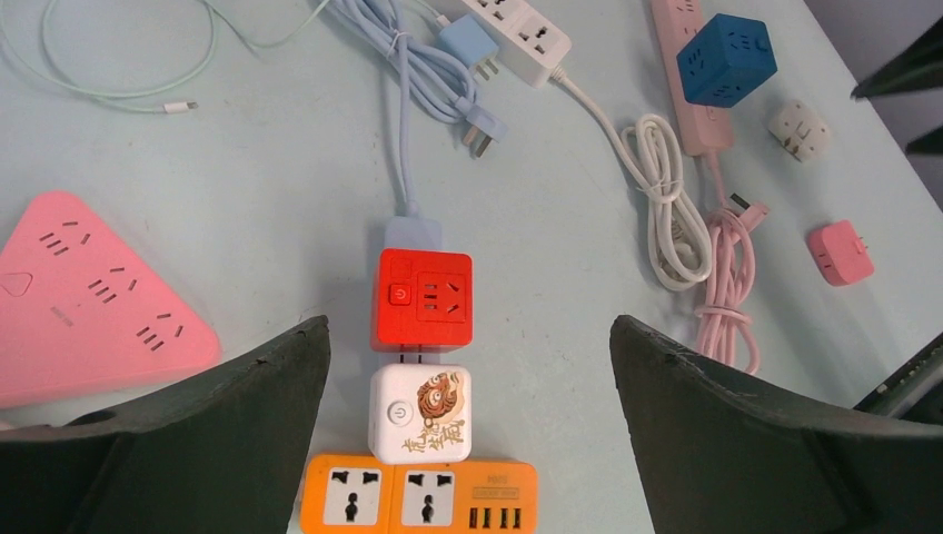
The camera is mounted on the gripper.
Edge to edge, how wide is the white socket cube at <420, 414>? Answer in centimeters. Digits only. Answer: 5.9
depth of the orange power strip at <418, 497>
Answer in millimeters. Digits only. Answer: 317
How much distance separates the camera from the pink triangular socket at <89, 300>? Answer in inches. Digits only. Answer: 11.5
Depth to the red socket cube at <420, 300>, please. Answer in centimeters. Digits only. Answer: 29.5
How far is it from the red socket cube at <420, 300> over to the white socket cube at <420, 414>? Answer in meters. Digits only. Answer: 0.067
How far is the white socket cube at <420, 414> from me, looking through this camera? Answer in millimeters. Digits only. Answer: 279
